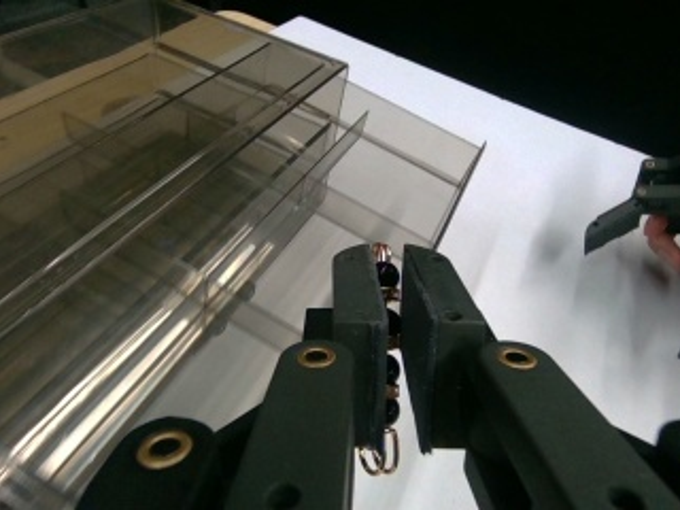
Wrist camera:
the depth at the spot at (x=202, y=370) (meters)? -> Roughly 0.230 meters.
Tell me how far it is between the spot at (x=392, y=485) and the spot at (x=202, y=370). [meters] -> Roughly 0.106 meters.
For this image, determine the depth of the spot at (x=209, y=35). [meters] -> Roughly 0.276 meters.
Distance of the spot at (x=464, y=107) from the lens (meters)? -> Roughly 0.451 meters.
